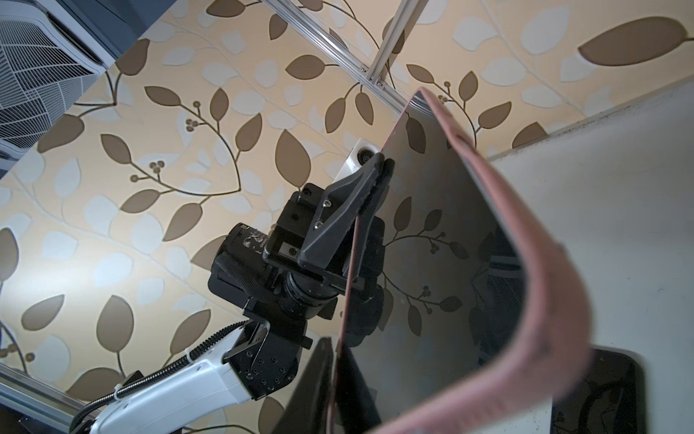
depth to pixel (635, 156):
36 cm
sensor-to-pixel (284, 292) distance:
26 cm
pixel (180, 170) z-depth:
61 cm
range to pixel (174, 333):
58 cm
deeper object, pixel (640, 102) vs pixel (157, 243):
Pixel (157, 243)
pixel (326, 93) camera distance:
73 cm
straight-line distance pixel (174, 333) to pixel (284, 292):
51 cm
